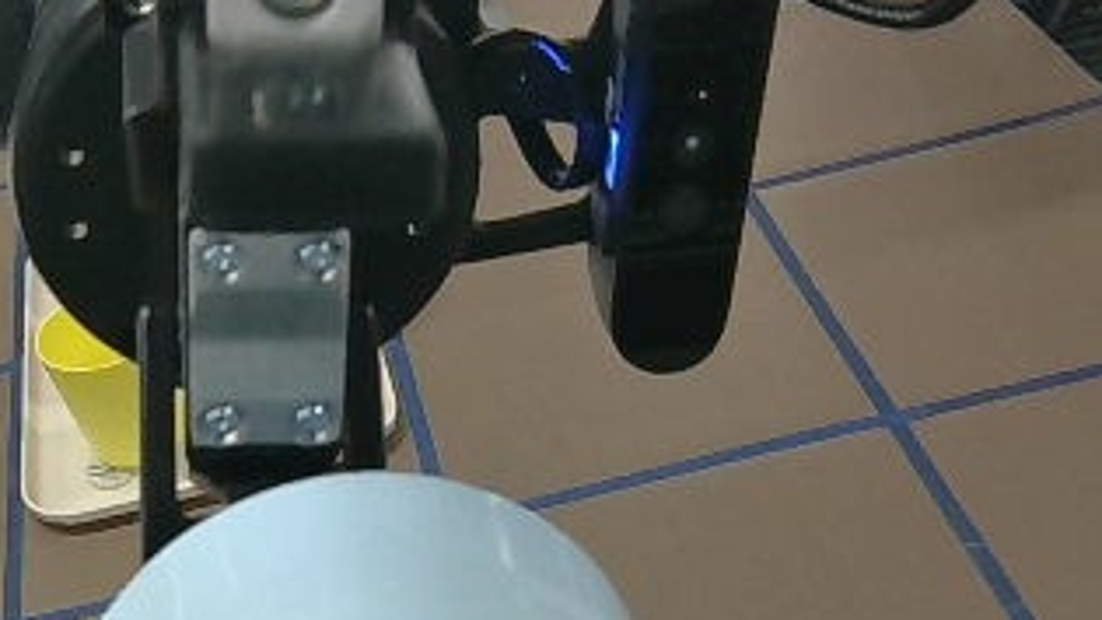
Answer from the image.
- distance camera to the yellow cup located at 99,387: 0.891 m
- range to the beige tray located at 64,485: 0.937 m
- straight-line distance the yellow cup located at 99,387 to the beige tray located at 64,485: 0.075 m
